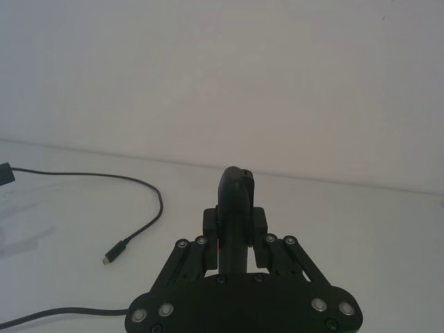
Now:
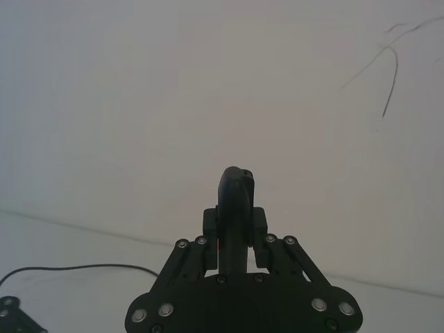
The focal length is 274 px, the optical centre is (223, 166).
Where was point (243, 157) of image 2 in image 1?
[236, 55]
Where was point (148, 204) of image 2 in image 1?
[134, 115]
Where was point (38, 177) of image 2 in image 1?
[5, 91]
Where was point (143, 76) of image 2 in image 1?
out of view
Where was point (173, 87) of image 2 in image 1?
out of view
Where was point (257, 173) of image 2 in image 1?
[251, 73]
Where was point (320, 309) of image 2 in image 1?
on the gripper
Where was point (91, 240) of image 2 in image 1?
[76, 156]
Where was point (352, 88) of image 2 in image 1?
out of view
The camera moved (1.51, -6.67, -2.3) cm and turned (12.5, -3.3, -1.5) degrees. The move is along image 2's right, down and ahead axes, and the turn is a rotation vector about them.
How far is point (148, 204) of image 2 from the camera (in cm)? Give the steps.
Same point in image 1: (134, 115)
Lens distortion: small
Corrected for the turn = (134, 115) rotated by (-12.5, 3.3, 1.5) degrees = (153, 174)
Shift in y = 174 - 204 = -30 px
Pixels from centre = 174 - 166 = 8 px
Depth = (focal length * move down - pixels from centre * move ahead) / shift = (274 * (-6.67) - 8 * (-2.3)) / (-30) = (-1827.58 - (-18.4)) / (-30) = -1809.18 / (-30) = 60.3 cm
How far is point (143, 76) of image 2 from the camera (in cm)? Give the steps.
Same point in image 1: out of view, so can't triangulate
Depth by eye: about 50.9 cm
